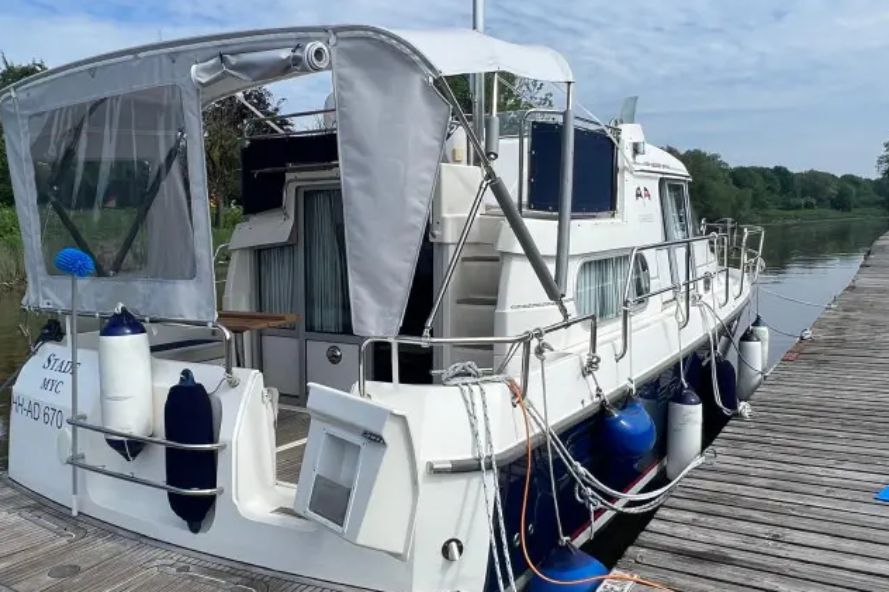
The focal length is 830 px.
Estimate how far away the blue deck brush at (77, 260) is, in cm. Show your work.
Edge pixels: (53, 259), (95, 268)
Actual size across the line of sight ≈ 21.3 cm
Size in the image = √((95 - 53)² + (268 - 259)²) = 43 px
Depth = focal length · actual size / size in the image = 830 · 21.3 / 43 = 411.1 cm
